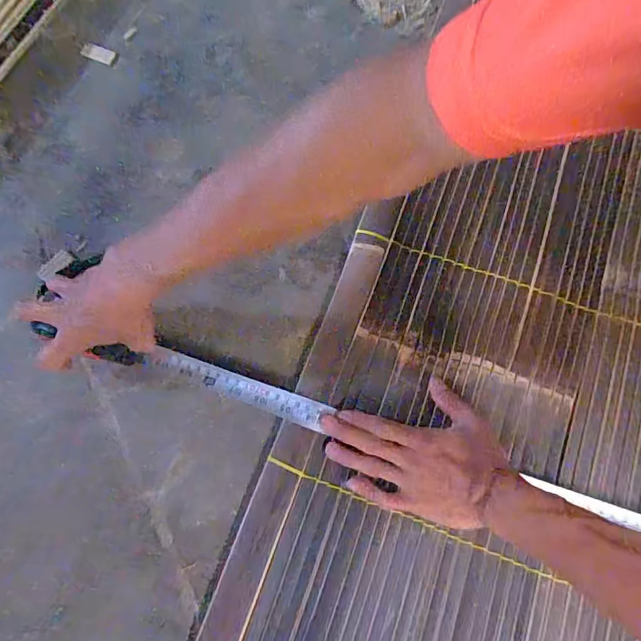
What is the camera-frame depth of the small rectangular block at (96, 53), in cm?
52.0
